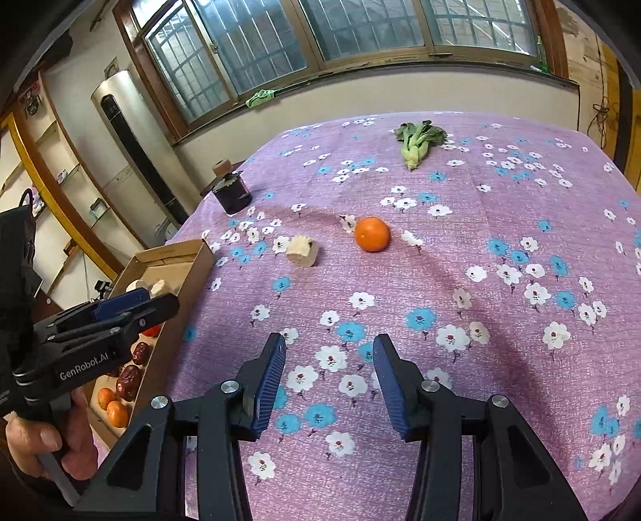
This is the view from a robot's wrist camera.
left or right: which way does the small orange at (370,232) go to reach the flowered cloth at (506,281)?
right

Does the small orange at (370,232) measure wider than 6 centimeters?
Nope.

